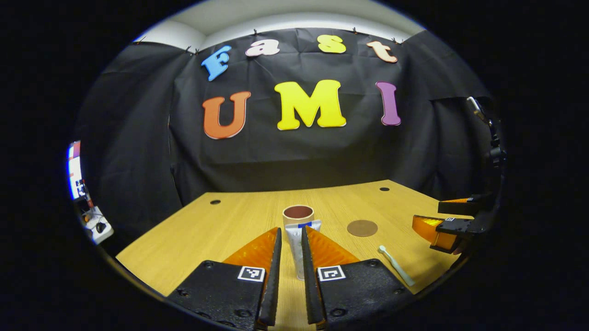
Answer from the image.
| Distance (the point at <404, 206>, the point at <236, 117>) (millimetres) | 881 |
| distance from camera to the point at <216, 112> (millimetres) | 661 |
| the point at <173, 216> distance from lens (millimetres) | 416 |
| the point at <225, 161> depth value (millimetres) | 695 |
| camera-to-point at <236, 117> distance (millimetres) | 670 |
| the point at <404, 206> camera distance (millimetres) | 419 |
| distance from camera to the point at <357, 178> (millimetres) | 723 |
